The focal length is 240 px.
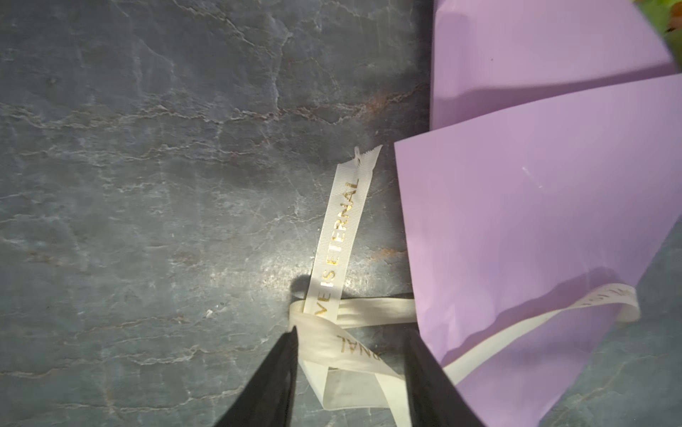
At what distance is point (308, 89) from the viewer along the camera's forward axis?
14.4 cm

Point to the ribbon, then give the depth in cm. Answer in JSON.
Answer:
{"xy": [340, 228], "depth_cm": 17.1}

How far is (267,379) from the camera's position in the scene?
0.070 m

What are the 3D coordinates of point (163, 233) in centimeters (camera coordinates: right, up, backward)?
(-11.2, -1.3, -14.7)

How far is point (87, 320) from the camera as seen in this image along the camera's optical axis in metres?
0.150

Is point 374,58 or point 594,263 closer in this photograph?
point 374,58

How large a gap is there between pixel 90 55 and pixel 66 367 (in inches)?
7.03

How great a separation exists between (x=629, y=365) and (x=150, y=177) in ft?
1.760

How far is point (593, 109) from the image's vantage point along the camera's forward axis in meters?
0.130

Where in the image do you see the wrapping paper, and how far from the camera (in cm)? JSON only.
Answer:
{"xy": [535, 185], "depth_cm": 14.8}

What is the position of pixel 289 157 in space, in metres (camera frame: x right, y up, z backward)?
(-0.036, 0.031, -0.151)

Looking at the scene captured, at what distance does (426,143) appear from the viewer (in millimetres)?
120

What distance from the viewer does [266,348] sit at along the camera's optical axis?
0.599 ft

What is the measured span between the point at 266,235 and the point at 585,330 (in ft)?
0.891

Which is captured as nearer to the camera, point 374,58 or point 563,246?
point 374,58

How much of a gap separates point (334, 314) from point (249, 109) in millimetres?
147

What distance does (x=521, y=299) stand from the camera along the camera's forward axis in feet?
0.581

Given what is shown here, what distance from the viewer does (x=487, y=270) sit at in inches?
6.34
